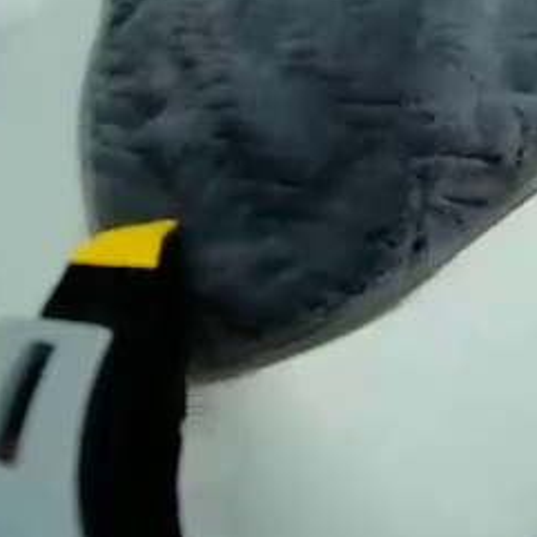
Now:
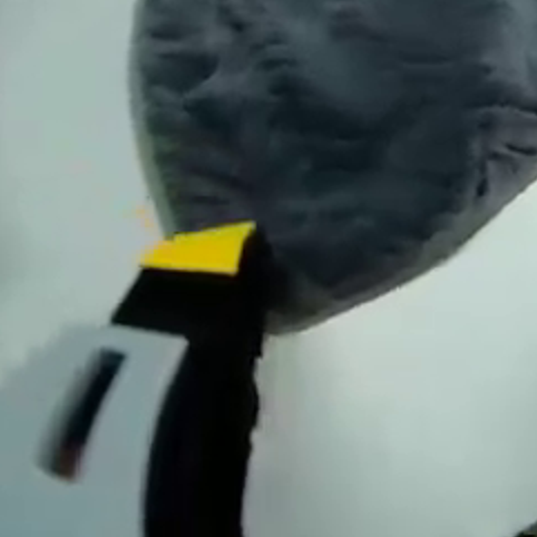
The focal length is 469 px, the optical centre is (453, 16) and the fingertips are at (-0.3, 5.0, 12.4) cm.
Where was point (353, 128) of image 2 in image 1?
[293, 174]
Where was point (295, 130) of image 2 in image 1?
[235, 174]
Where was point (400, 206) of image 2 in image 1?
[331, 258]
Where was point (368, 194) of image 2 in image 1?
[301, 244]
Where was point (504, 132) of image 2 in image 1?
[445, 183]
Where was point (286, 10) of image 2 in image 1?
[239, 47]
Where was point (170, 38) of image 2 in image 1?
[121, 76]
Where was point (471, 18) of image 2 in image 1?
[423, 59]
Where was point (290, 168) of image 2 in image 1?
[225, 214]
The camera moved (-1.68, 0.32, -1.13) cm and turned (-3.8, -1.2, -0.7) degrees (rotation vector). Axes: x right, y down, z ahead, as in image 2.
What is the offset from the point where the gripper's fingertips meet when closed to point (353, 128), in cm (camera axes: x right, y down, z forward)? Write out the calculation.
Same point in image 1: (293, 174)
Lens distortion: too large to triangulate
Depth ≈ 15.9 cm
Right of the camera ≈ -3.5 cm
Down from the camera ≈ 3.9 cm
Offset = (right, down, depth) − fingertips = (-3.5, 3.9, 15.9) − (-0.3, 5.0, 12.4) = (-3.2, -1.1, 3.5) cm
Is that point where the fingertips would close? no
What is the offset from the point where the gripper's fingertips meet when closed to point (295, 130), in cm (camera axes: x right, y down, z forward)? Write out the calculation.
Same point in image 1: (235, 174)
Lens distortion: too large to triangulate
Depth ≈ 15.7 cm
Right of the camera ≈ -5.7 cm
Down from the camera ≈ 4.1 cm
Offset = (right, down, depth) − fingertips = (-5.7, 4.1, 15.7) − (-0.3, 5.0, 12.4) = (-5.4, -0.9, 3.3) cm
Is that point where the fingertips would close? no
